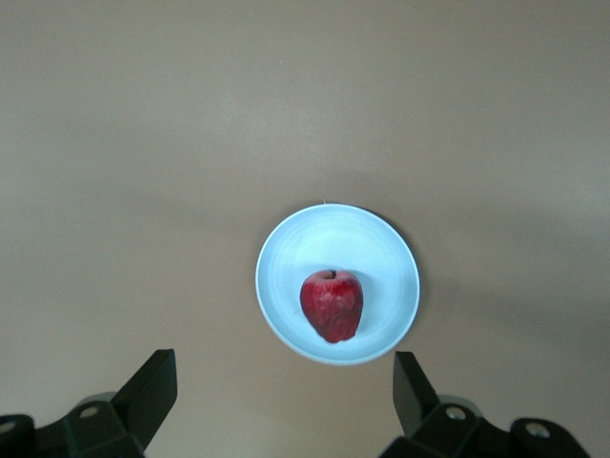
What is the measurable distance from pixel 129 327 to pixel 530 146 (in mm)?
584

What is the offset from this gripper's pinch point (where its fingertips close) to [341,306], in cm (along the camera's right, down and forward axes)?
(4.8, 1.9, 24.5)

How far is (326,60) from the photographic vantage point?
0.424 m

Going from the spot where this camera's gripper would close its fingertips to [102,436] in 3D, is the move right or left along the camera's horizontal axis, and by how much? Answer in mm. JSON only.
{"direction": "left", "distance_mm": 41}

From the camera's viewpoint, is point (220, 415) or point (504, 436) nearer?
point (504, 436)

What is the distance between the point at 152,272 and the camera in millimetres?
530

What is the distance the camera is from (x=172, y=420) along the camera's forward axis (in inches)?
22.36

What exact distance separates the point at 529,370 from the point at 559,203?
0.196 metres

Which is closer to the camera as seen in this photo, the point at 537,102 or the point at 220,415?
the point at 537,102

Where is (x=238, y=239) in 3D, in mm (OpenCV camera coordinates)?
(-92, 9, 489)

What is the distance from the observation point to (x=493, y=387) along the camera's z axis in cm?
44.3

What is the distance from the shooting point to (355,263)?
450 mm

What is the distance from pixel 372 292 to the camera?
0.450m

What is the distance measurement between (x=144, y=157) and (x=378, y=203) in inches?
12.63

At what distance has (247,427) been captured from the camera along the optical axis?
1.763ft

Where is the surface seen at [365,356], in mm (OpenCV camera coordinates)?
(70, 151, 452)

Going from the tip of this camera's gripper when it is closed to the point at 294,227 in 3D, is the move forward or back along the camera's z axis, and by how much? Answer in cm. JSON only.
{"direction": "forward", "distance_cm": 29.0}

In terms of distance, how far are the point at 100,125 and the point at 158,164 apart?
0.104 metres

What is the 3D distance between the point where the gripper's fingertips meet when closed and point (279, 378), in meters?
0.374

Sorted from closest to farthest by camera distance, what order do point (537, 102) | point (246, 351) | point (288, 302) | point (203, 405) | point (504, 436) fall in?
1. point (504, 436)
2. point (537, 102)
3. point (288, 302)
4. point (246, 351)
5. point (203, 405)

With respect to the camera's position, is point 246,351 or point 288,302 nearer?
point 288,302

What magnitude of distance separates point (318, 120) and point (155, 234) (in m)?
0.276

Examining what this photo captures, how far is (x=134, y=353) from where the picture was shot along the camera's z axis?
0.563 m

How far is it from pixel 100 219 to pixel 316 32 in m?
0.394

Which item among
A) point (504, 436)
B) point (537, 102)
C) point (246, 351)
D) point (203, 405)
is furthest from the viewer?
point (203, 405)

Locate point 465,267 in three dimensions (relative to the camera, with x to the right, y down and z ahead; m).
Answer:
(0.183, 0.040, 0.427)

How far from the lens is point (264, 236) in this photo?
0.480 m
